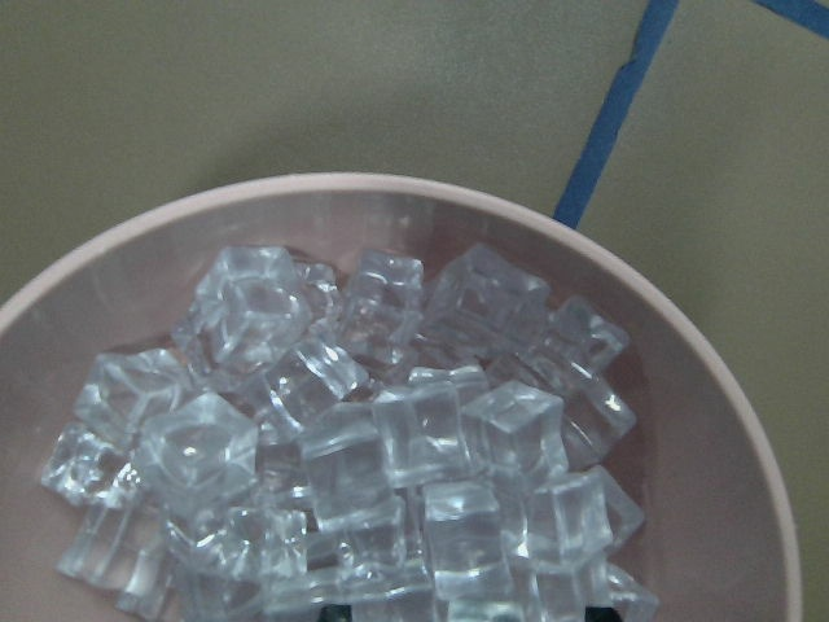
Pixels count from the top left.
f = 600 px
Operator: Is the ice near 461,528 too wide to grasp if the fingers open to 3cm? Write 1 for yes and 0 for no.
Robot: 0
Operator: Going by the photo, to move the ice to where the pink bowl near 715,550 is, would you go right or left?
Robot: Right
